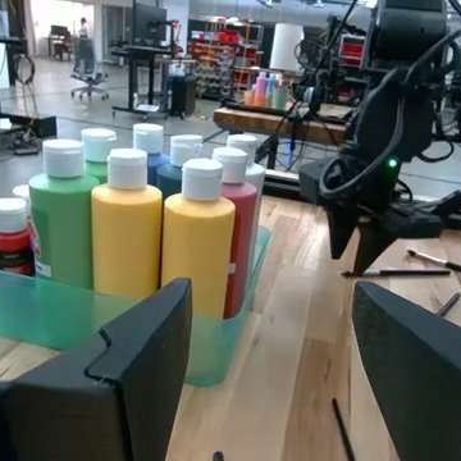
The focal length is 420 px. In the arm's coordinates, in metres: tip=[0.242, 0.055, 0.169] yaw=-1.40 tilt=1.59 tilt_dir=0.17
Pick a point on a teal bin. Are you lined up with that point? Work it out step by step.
Teal bin: pixel (36, 311)
Where the gripper would land if lowered vertically: below the image
Error right in the image ~ -0.160 m
Error up in the image ~ 0.199 m
Image right, in the arm's axes = (cos(yaw), sin(yaw)) = (cos(-1.40), sin(-1.40)) = (0.170, -0.985)
Image up, in the arm's axes = (-sin(yaw), cos(yaw)) = (0.985, 0.170)
Move = error right * image right + error up * image up = -0.160 * (0.170, -0.985) + 0.199 * (0.985, 0.170) = (0.169, 0.191) m
Target = tip + move = (0.242, 0.055) + (0.169, 0.191) = (0.411, 0.246) m
Length of the move = sqrt(0.169**2 + 0.191**2) = 0.255 m
Lined up (within 0.02 m)? 0.255 >= 0.02, so no
